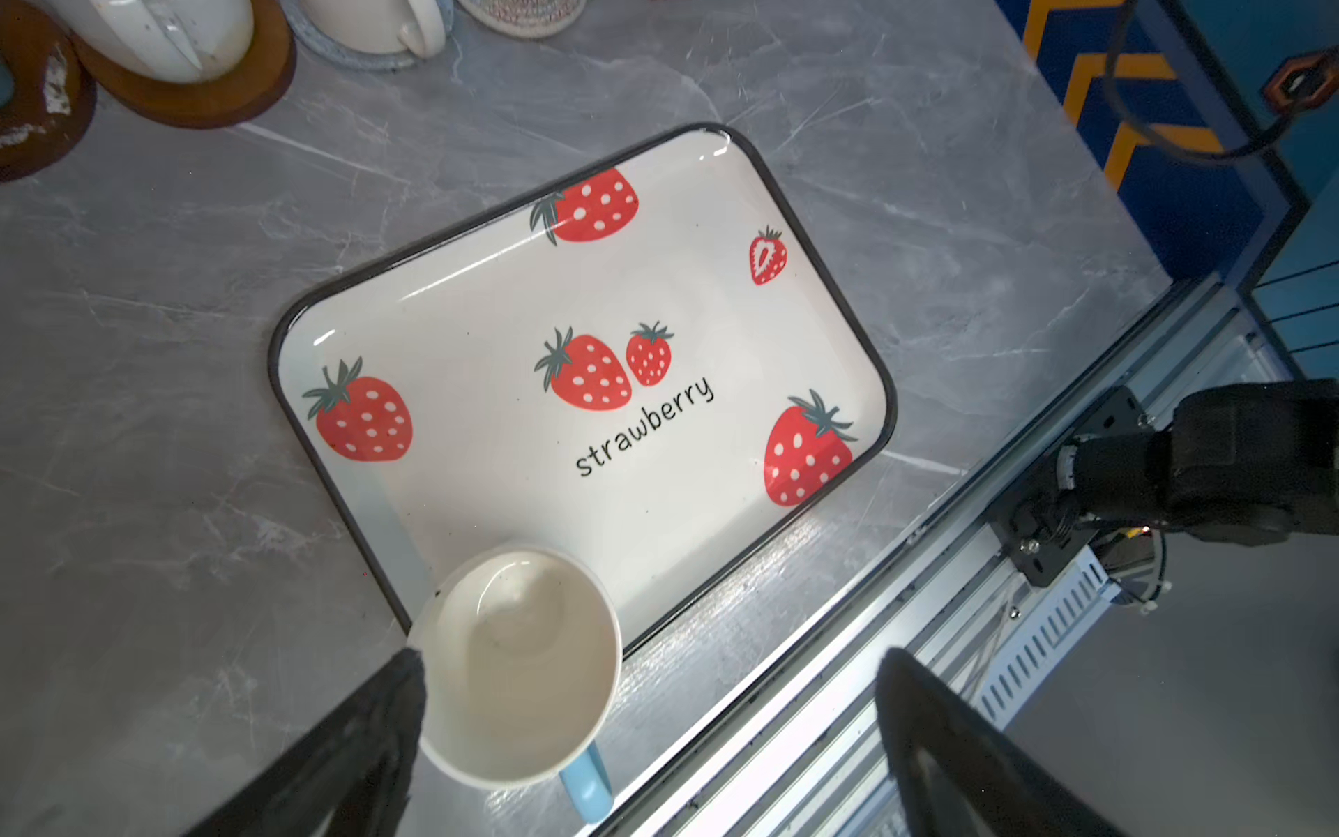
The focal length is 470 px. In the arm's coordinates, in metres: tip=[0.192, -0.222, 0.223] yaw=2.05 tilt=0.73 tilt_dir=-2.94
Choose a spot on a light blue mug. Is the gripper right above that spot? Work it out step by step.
Light blue mug: at (518, 637)
Where the gripper would land: (584, 598)
Offset right in the picture ≈ -0.028 m
Offset up in the picture ≈ -0.030 m
Picture right, in the arm's axes = (cos(yaw), sin(yaw)) = (cos(2.05), sin(2.05)) = (-0.461, 0.887)
Picture up, in the arm's axes = (-sin(yaw), cos(yaw)) = (-0.887, -0.461)
Move = offset right × picture right + offset up × picture up = -0.028 × (-0.461, 0.887) + (-0.030) × (-0.887, -0.461) = (0.040, -0.011) m
Goal = tip + move = (0.192, -0.222) + (0.040, -0.011) = (0.232, -0.233) m
Length of the move = √(0.040² + (-0.011)²) = 0.041 m
Lined up (within 0.02 m)? 0.041 ≥ 0.02, so no
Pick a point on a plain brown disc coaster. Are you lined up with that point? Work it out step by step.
Plain brown disc coaster: at (220, 102)
Where the gripper would land: (584, 598)
Offset right in the picture ≈ -0.218 m
Offset up in the picture ≈ 0.263 m
Picture right, in the arm's axes = (cos(yaw), sin(yaw)) = (cos(2.05), sin(2.05)) = (-0.461, 0.887)
Picture up, in the arm's axes = (-sin(yaw), cos(yaw)) = (-0.887, -0.461)
Move = offset right × picture right + offset up × picture up = -0.218 × (-0.461, 0.887) + 0.263 × (-0.887, -0.461) = (-0.133, -0.315) m
Goal = tip + move = (0.192, -0.222) + (-0.133, -0.315) = (0.059, -0.537) m
Length of the move = √((-0.133)² + (-0.315)²) = 0.342 m
Lined up (within 0.02 m)? 0.342 ≥ 0.02, so no
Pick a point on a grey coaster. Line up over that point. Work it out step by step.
Grey coaster: at (318, 42)
Where the gripper would land: (584, 598)
Offset right in the picture ≈ -0.175 m
Offset up in the picture ≈ 0.321 m
Picture right, in the arm's axes = (cos(yaw), sin(yaw)) = (cos(2.05), sin(2.05)) = (-0.461, 0.887)
Picture up, in the arm's axes = (-sin(yaw), cos(yaw)) = (-0.887, -0.461)
Move = offset right × picture right + offset up × picture up = -0.175 × (-0.461, 0.887) + 0.321 × (-0.887, -0.461) = (-0.204, -0.303) m
Goal = tip + move = (0.192, -0.222) + (-0.204, -0.303) = (-0.012, -0.525) m
Length of the move = √((-0.204)² + (-0.303)²) = 0.365 m
Lined up already (within 0.02 m)? 0.365 ≥ 0.02, so no
